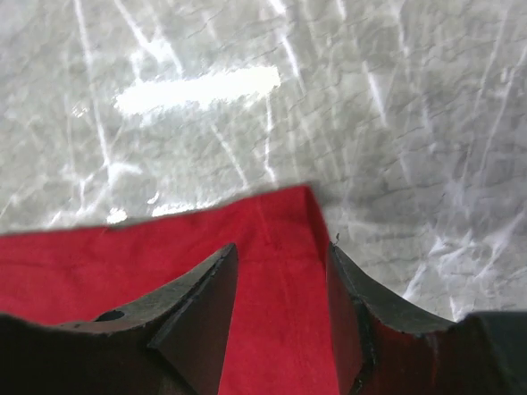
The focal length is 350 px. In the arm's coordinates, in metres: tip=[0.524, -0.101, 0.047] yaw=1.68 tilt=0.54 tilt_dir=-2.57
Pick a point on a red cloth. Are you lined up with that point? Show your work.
Red cloth: pixel (70, 275)
Spot straight below the gripper: (297, 225)
Offset right in the picture ≈ -0.154 m
Offset up in the picture ≈ -0.054 m
Picture right, in the arm's axes = (cos(yaw), sin(yaw)) = (cos(1.68), sin(1.68)) = (-0.109, 0.994)
Picture up, in the arm's axes = (-sin(yaw), cos(yaw)) = (-0.994, -0.109)
Move = offset right × picture right + offset up × picture up = -0.154 × (-0.109, 0.994) + (-0.054) × (-0.994, -0.109) = (0.070, -0.147) m
New position = tip + move = (0.524, -0.101) + (0.070, -0.147) = (0.594, -0.248) m
Length of the move = √(0.070² + (-0.147)²) = 0.163 m
Lined up (within 0.02 m)? 0.163 ≥ 0.02, so no
